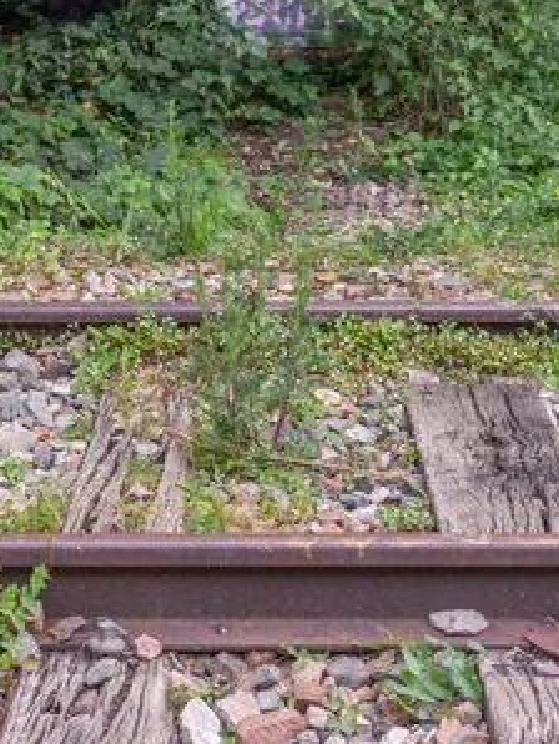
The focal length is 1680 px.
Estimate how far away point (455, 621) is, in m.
3.75
